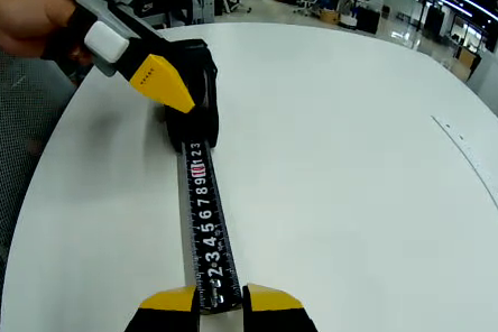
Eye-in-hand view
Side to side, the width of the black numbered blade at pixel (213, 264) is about 0.8 inches.
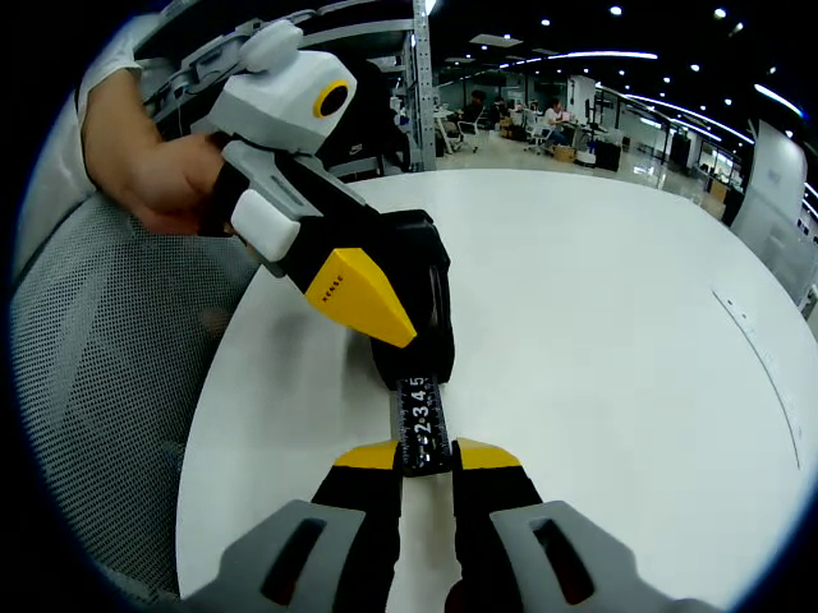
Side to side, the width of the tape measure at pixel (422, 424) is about 0.9 inches.
